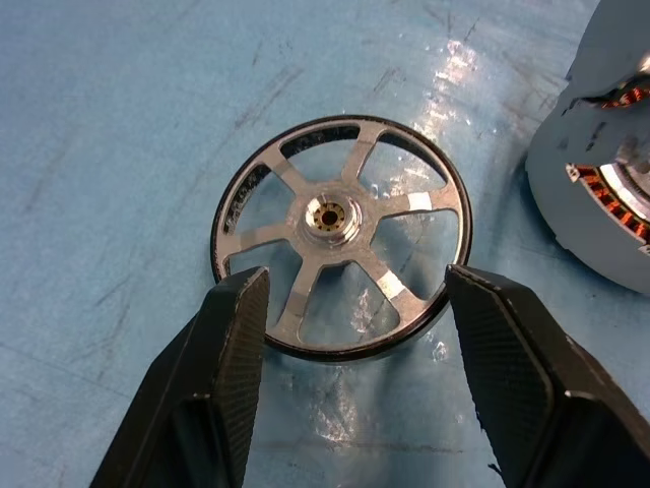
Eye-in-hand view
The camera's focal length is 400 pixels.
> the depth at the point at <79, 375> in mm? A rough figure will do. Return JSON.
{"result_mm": 126}
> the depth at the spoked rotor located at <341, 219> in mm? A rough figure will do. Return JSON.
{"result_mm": 122}
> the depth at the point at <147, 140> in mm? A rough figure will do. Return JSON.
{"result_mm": 164}
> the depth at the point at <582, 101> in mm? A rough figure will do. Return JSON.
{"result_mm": 126}
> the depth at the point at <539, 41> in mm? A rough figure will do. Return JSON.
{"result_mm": 202}
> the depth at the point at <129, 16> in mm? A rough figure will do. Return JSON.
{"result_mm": 192}
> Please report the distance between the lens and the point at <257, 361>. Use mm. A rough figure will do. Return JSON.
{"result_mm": 95}
